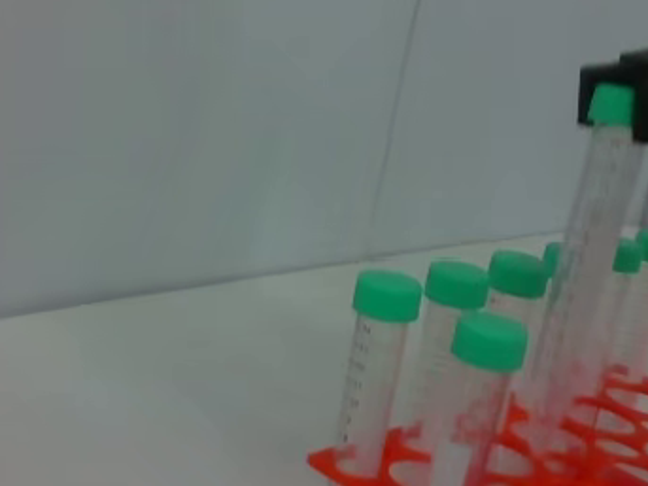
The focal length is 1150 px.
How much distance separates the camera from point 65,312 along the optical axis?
1.957 feet

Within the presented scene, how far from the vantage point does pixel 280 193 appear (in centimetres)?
70.5

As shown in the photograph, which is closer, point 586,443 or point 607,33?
point 586,443

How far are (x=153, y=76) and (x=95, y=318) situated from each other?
131 millimetres

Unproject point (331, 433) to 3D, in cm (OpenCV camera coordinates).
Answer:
(0.3, 8.7, 52.7)

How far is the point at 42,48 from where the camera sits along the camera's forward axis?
0.545 m

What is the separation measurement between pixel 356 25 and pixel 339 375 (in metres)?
0.228

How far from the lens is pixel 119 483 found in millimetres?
446

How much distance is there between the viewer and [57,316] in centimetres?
58.9

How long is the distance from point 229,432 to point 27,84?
0.194 metres

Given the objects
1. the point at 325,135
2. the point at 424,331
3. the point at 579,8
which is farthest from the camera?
the point at 579,8

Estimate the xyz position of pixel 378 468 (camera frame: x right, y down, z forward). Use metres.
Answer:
(0.018, 0.073, 0.379)

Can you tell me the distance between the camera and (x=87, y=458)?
0.459 m

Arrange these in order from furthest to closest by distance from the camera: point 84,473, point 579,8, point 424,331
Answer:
point 579,8 > point 84,473 > point 424,331

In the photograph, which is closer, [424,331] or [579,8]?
[424,331]

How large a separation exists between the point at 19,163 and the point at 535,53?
43.2 cm

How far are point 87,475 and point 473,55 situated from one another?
0.457 m

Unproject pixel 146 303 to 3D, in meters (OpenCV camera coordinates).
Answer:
(-0.098, 0.034, 0.632)

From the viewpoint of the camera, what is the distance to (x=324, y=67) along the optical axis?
0.694m

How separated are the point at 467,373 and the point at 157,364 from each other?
0.255 meters

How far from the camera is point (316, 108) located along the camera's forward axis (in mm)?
701

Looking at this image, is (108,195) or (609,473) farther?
(108,195)

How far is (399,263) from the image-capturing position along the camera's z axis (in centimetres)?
79.9
